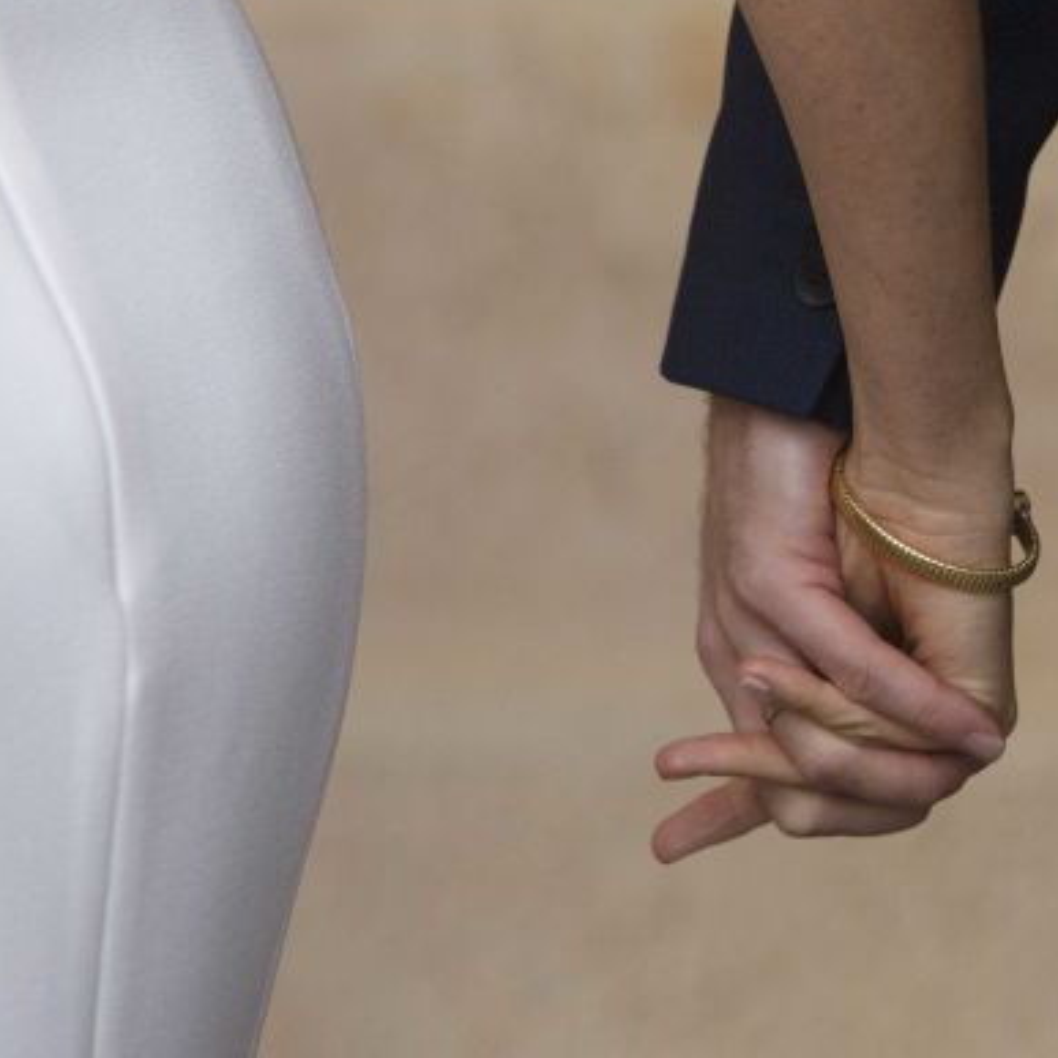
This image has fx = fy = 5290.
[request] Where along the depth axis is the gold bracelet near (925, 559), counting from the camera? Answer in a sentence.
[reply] The gold bracelet near (925, 559) lies at roughly 1.59 m from the camera.
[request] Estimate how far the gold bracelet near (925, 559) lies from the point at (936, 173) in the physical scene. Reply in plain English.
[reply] Straight-line distance, the point at (936, 173) to the gold bracelet near (925, 559): 0.13 m.
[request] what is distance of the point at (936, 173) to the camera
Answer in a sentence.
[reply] The point at (936, 173) appears at a camera distance of 1.53 m.
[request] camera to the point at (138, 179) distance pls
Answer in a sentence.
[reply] Along the camera's viewing axis, the point at (138, 179) is 1.35 m out.
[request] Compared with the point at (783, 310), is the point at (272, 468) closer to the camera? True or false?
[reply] true
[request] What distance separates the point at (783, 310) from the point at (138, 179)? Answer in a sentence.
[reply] As the crow flies, the point at (783, 310) to the point at (138, 179) is 0.33 m.
